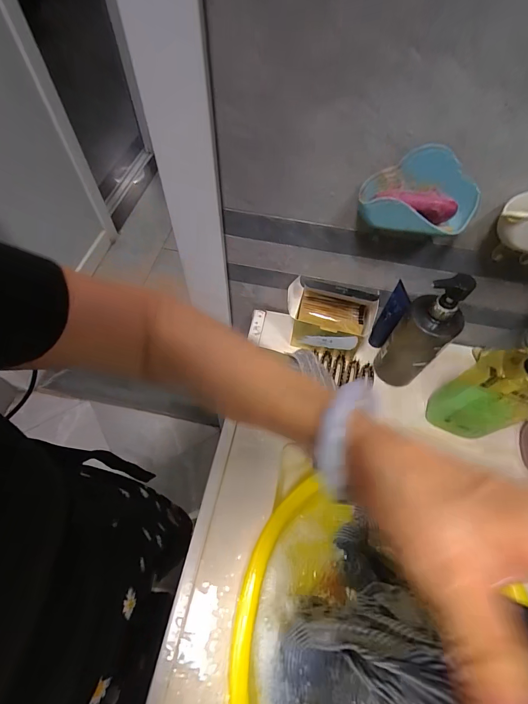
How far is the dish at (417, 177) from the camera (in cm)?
35.2
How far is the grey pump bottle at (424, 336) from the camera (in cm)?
42.6
